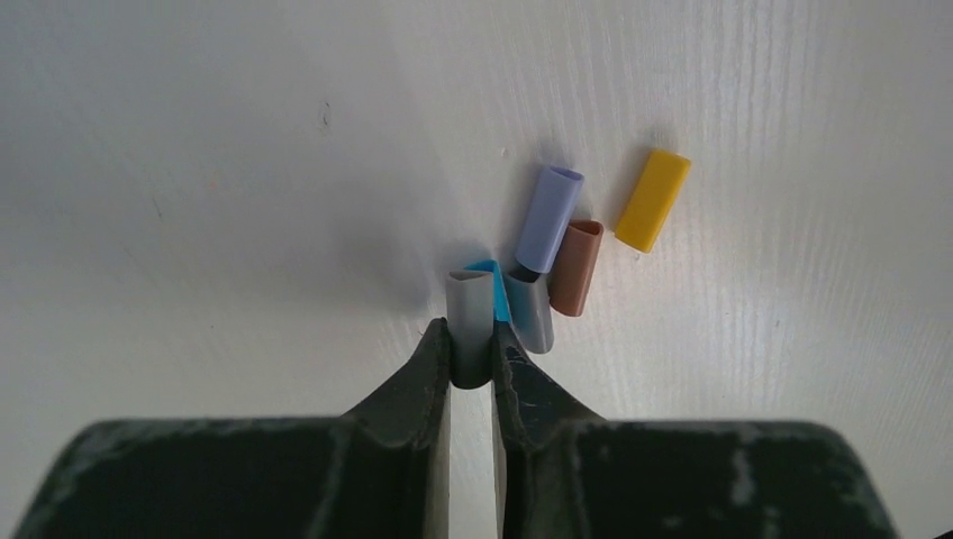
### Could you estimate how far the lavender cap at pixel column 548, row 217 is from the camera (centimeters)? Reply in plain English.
The range from the camera to the lavender cap at pixel column 548, row 217 is 14.1 cm.

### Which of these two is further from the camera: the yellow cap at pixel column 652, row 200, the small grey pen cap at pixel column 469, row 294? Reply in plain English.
Comparing the small grey pen cap at pixel column 469, row 294 and the yellow cap at pixel column 652, row 200, the more distant object is the yellow cap.

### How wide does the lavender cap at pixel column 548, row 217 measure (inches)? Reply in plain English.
To fit around the lavender cap at pixel column 548, row 217, the fingers should spread 0.5 in.

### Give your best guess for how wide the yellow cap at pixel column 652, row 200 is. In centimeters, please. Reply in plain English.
Width-wise, the yellow cap at pixel column 652, row 200 comes in at 1.3 cm.

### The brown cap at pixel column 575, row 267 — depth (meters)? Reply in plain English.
The brown cap at pixel column 575, row 267 has a depth from the camera of 0.151 m.

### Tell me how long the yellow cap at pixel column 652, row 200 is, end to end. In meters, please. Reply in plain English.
The object referred to as the yellow cap at pixel column 652, row 200 is roughly 0.031 m long.

